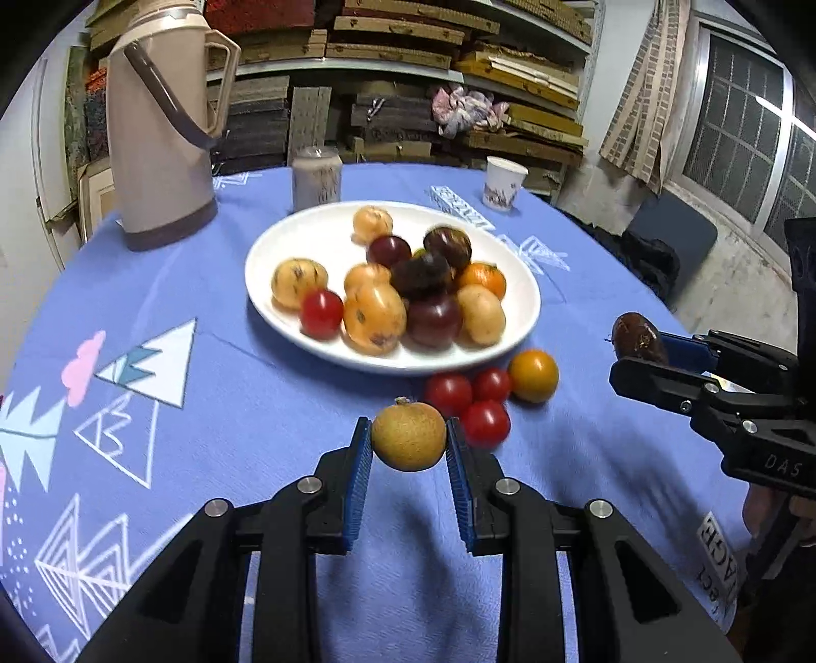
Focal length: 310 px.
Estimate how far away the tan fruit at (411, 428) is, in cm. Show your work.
True span ≈ 2.6 cm
Endpoints: (399, 470), (419, 402)
Span in the image = √((419 − 399)² + (470 − 402)²) = 71 px
Depth = focal length × true span / span in the image = 310 × 2.6 / 71 = 11.4 cm
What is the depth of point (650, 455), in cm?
19.0
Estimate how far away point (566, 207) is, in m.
1.563
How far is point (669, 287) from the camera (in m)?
0.812
